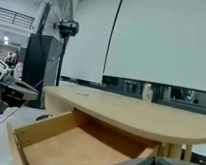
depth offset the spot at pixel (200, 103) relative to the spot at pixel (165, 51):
-26.0 cm.
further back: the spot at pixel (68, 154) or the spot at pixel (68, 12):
The spot at pixel (68, 12).
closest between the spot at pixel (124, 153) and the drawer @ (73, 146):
The spot at pixel (124, 153).
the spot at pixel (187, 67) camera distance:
96.0 cm.
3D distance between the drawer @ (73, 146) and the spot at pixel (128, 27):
164.1 cm.
